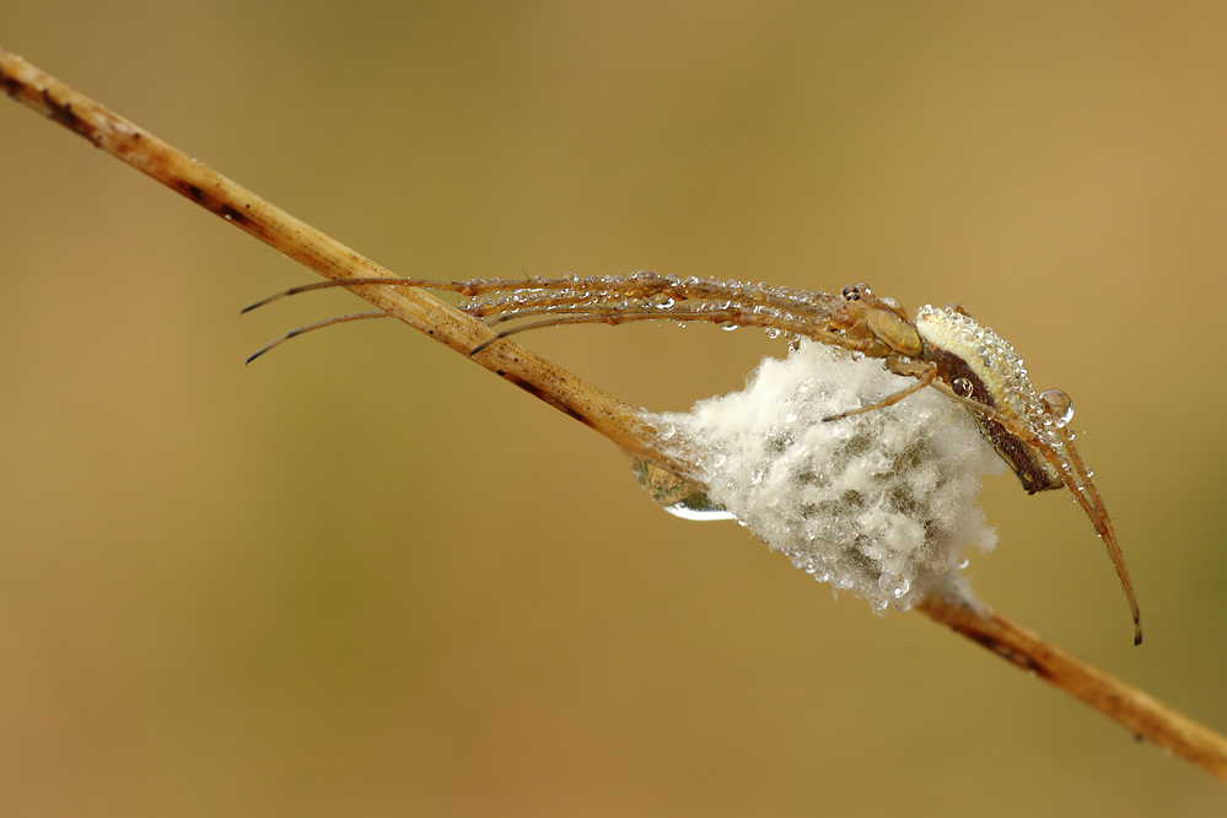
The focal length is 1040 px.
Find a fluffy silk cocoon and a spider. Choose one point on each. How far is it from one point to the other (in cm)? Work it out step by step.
Fluffy silk cocoon: pixel (843, 472), depth ≈ 3.0 cm
Spider: pixel (814, 319), depth ≈ 3.2 cm
Difference across the image ≈ 0.5 cm
Depth difference = 3.2 - 3.0 = 0.2 cm
Total distance = sqrt(difference across the image^2 + depth difference^2) = sqrt(0.5^2 + 0.2^2) = 0.5 cm
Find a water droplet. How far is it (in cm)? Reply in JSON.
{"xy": [677, 494], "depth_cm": 3.2}
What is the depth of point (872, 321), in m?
0.032
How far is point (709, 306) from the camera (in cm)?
3.1
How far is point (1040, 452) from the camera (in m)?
0.031
